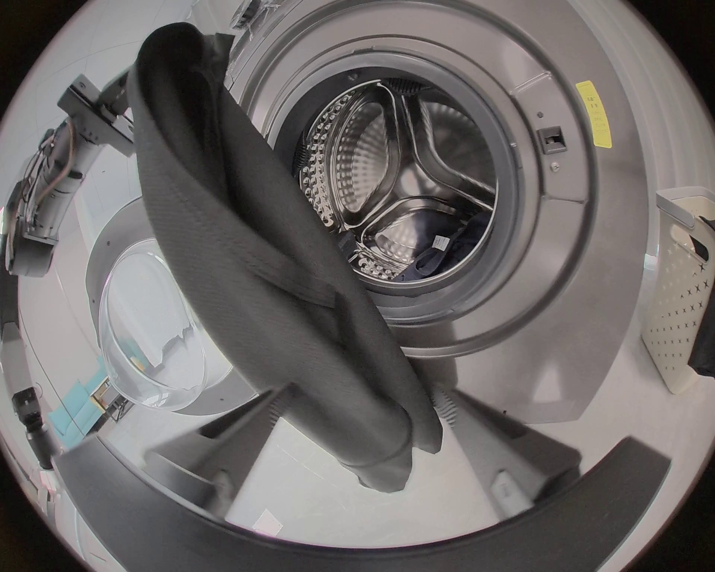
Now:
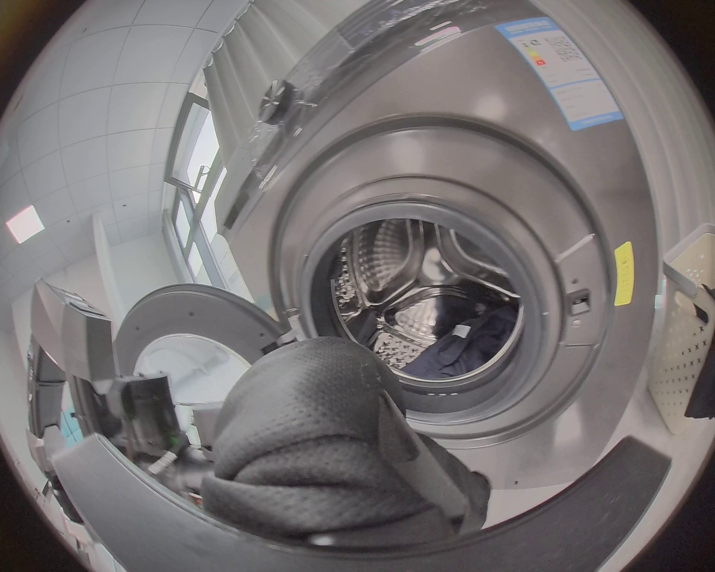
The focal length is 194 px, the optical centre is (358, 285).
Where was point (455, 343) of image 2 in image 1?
[434, 257]
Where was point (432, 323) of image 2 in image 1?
[411, 243]
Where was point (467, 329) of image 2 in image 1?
[446, 241]
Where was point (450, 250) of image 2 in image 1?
[428, 159]
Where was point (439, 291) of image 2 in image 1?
[417, 204]
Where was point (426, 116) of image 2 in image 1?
out of view
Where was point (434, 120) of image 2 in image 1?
out of view
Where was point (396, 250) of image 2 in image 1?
[373, 164]
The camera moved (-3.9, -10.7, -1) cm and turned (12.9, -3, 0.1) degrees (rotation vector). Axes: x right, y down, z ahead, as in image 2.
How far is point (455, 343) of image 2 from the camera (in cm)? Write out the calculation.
In image 1: (434, 257)
Lens distortion: too large to triangulate
Estimated depth: about 41.0 cm
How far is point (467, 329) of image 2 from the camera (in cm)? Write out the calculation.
In image 1: (446, 241)
Lens distortion: too large to triangulate
Estimated depth: about 39.4 cm
